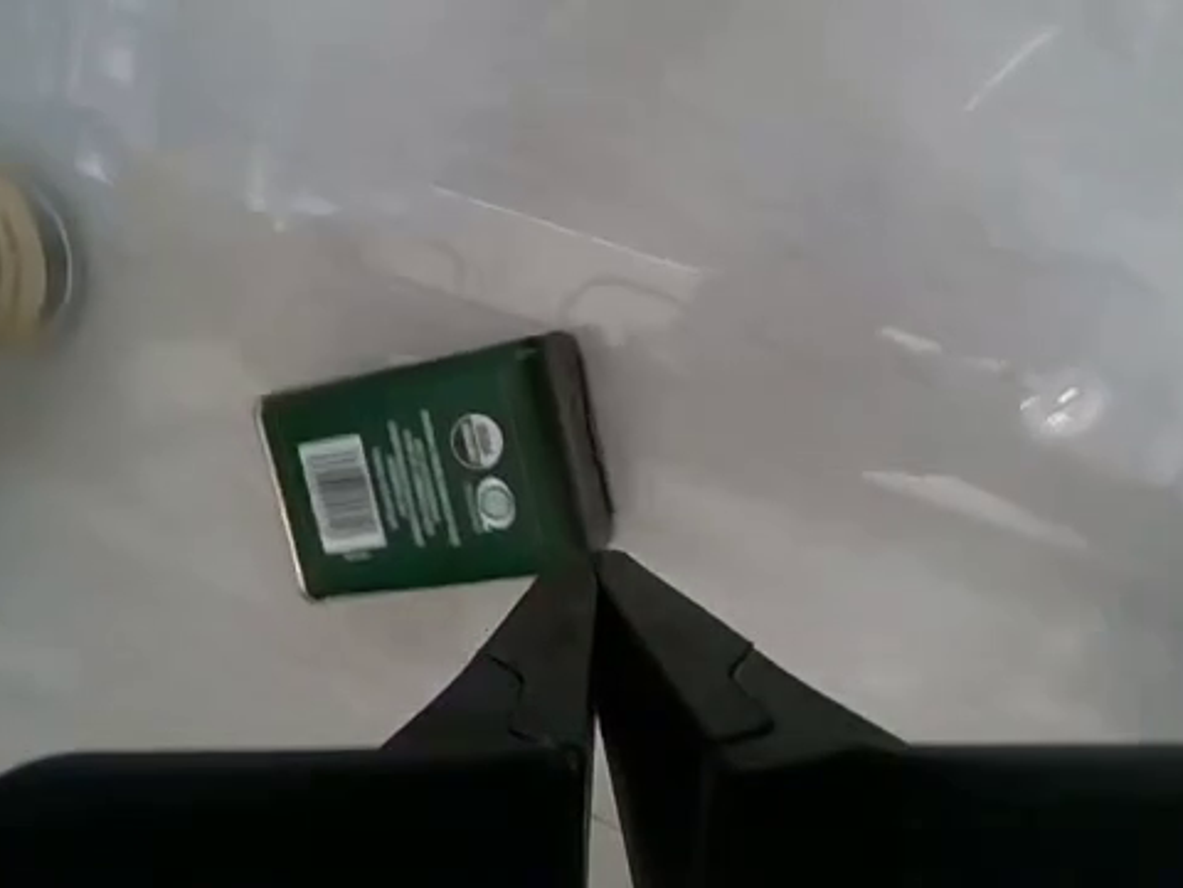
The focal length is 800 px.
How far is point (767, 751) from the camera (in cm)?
5.6
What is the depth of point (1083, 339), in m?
0.177
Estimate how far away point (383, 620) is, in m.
0.250
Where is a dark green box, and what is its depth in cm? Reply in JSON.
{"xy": [434, 455], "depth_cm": 19.8}
